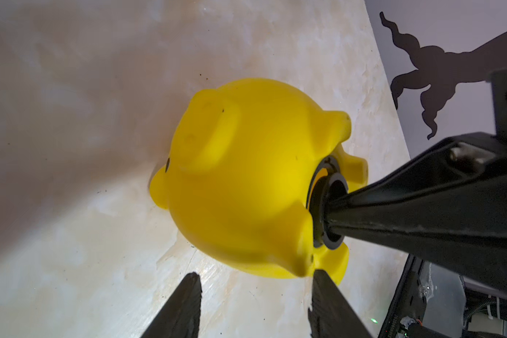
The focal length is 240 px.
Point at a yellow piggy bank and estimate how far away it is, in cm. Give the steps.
Pixel: (254, 136)
Endpoints: (229, 265), (309, 97)
Apparent size = sqrt((309 - 229)^2 + (265 - 97)^2) = 186 px
Physical size ≈ 8.3 cm
Depth = focal length * physical size / apparent size = 240 * 8.3 / 186 = 10.7 cm
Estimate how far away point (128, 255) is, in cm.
15.2
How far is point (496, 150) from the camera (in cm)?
9.5
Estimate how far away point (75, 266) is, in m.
0.135
